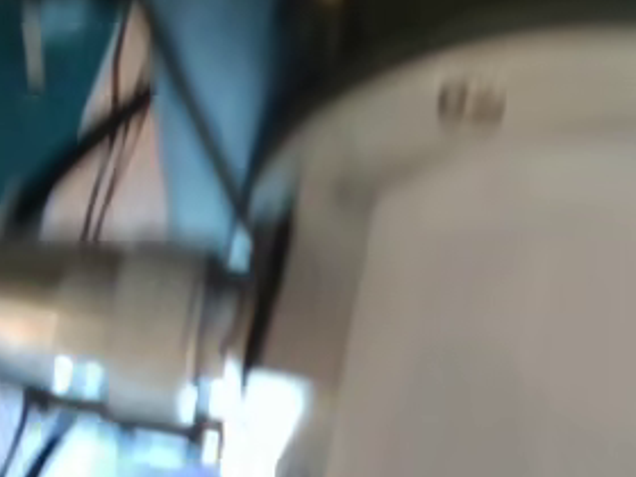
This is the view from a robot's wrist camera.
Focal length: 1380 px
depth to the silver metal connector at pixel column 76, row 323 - 7.6 inches
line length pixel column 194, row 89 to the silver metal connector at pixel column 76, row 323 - 1.5 inches
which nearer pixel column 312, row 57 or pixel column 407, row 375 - Pixel column 407, row 375
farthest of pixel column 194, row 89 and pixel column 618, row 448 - Pixel column 194, row 89
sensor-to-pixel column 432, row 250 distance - 6.9 inches
